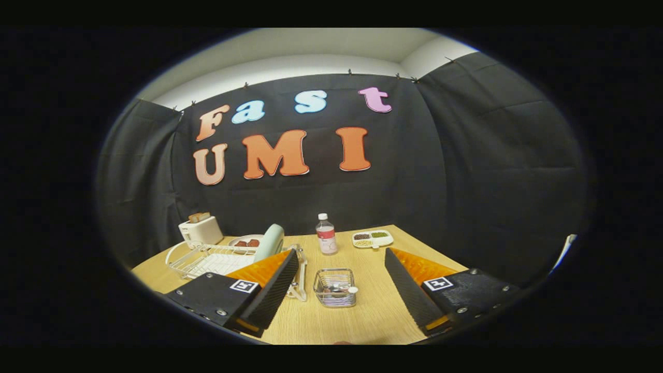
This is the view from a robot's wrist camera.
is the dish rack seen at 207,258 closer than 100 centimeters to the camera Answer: yep
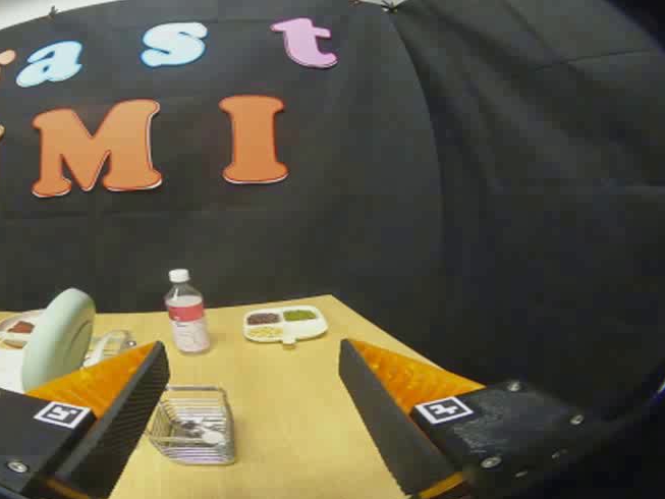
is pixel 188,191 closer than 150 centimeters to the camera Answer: yep
